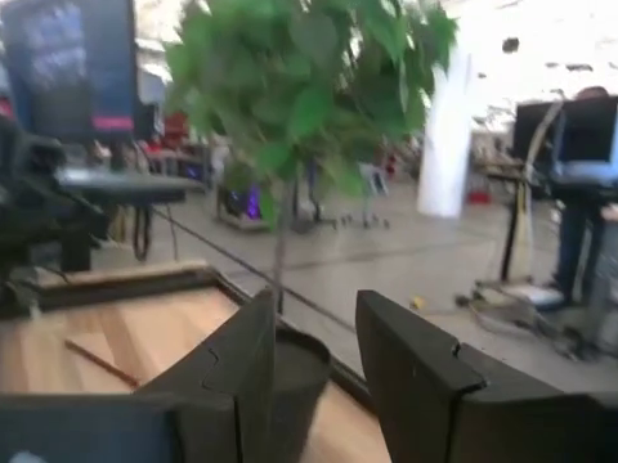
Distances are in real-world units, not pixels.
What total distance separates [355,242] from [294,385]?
460.3cm

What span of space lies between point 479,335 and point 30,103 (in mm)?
2726

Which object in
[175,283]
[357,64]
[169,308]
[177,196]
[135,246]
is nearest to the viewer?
[357,64]

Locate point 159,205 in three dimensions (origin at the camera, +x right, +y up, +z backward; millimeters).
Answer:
(-451, 79, -1225)

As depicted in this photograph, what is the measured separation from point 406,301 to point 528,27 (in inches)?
135.70

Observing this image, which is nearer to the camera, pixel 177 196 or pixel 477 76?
pixel 177 196

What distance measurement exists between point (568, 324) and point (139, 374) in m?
3.200

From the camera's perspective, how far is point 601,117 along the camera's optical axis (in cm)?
269.6

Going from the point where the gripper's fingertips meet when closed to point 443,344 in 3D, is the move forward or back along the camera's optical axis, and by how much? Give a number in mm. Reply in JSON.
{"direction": "back", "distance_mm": 33}

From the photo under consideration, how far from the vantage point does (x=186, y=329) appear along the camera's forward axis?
2.052 ft

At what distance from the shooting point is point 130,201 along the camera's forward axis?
1.132m

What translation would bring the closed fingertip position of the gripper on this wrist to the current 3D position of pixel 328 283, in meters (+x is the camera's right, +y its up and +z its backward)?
(0.157, -0.415, -3.404)

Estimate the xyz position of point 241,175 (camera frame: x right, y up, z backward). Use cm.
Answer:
(-5.1, 4.2, -31.1)

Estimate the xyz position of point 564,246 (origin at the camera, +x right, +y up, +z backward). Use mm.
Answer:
(1804, -105, -3094)

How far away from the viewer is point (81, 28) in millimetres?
993

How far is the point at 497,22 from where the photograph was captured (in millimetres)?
4810

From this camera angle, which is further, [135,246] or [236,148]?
[135,246]

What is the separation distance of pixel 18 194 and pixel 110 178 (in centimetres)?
77.6

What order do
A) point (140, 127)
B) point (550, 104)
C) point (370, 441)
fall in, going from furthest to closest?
point (550, 104) → point (140, 127) → point (370, 441)

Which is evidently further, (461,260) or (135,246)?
(461,260)

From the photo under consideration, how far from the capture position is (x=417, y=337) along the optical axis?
0.258 feet

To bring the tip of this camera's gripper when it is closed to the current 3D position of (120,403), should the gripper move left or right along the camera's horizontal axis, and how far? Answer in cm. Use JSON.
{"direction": "left", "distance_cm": 1.8}

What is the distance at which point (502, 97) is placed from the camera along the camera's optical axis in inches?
195.27

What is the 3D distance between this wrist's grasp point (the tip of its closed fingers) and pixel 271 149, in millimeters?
187

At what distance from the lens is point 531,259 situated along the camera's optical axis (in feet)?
13.238

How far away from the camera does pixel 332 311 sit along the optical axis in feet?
9.718

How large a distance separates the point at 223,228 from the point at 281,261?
473.6 centimetres
